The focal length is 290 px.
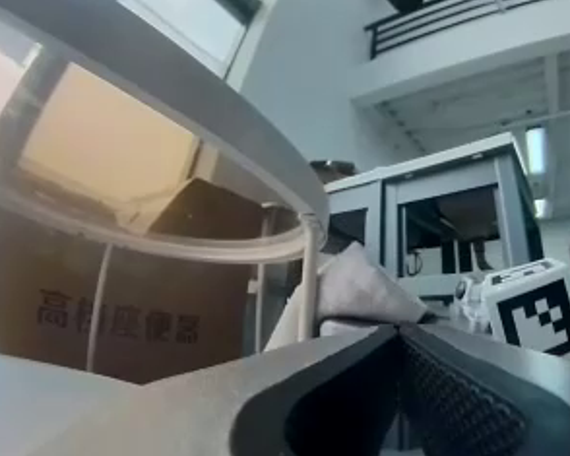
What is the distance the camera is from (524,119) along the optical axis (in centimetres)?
260.1

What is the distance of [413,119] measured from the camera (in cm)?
325.3

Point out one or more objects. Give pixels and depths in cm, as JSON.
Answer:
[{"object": "thin white counter leg", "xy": [309, 290], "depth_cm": 24.0}]

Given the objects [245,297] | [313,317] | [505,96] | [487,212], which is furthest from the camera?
[505,96]

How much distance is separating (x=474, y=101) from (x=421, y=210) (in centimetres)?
276.6

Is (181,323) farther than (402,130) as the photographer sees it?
No

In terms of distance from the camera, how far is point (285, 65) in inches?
84.38

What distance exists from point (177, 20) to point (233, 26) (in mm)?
528

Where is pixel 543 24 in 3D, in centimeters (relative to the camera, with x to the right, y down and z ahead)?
(197.4, -165.3, 137.8)

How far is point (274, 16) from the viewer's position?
6.763 feet

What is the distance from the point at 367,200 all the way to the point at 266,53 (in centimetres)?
169.7

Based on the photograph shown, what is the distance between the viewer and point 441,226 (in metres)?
1.013

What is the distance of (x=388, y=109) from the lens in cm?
319.2

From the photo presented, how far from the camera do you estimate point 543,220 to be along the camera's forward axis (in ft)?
14.477

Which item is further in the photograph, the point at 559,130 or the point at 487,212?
the point at 559,130

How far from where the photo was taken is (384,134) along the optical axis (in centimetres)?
325.0

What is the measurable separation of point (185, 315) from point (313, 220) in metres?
0.689

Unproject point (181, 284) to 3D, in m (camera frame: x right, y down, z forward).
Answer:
(-0.275, 0.149, 0.818)
